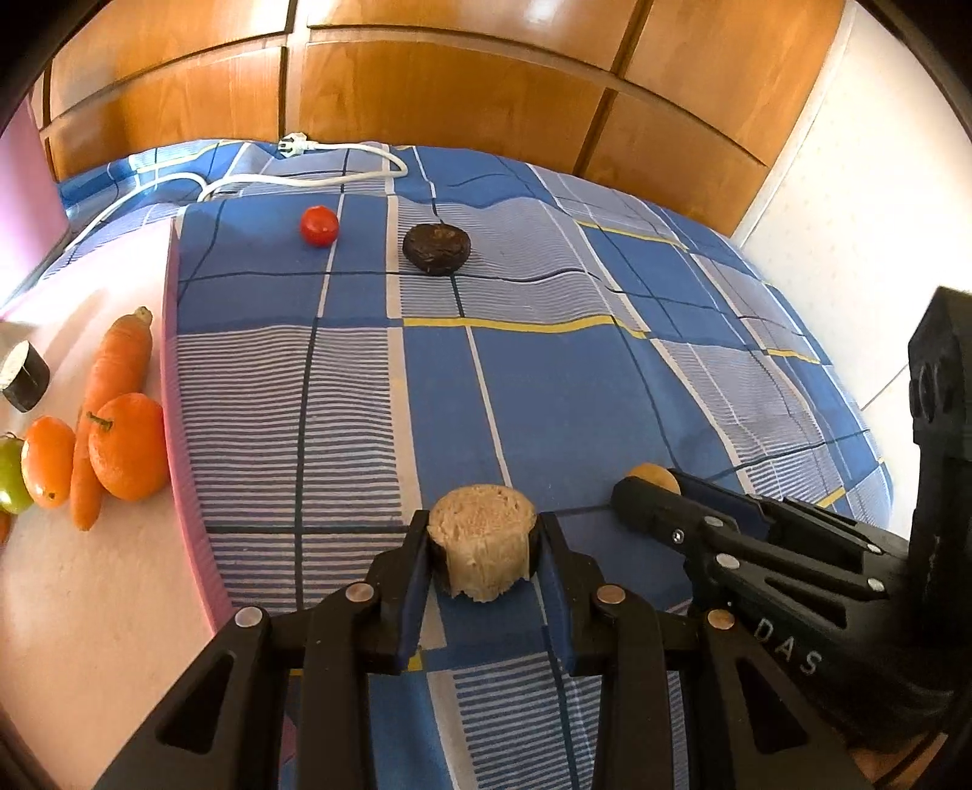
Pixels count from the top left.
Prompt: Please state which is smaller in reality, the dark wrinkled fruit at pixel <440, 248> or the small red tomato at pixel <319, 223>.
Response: small red tomato

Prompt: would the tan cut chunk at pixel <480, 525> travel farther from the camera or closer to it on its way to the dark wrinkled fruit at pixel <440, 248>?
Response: farther

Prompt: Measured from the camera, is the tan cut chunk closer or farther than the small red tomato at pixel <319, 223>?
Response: closer

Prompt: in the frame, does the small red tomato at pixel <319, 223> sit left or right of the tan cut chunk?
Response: left

